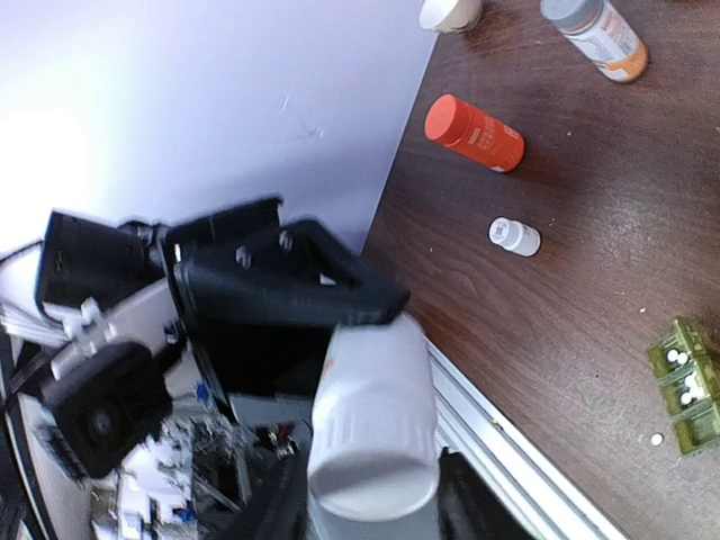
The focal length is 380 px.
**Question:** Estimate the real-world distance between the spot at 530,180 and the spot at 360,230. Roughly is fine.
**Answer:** Around 0.43 meters.

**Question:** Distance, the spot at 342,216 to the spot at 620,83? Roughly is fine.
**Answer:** Around 0.55 meters.

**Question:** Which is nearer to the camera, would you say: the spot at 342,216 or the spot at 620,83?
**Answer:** The spot at 620,83.

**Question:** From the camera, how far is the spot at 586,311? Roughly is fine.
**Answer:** Around 0.29 meters.

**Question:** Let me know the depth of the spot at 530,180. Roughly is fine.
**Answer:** Around 0.38 meters.

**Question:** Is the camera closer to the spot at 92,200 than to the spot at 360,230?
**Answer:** Yep.

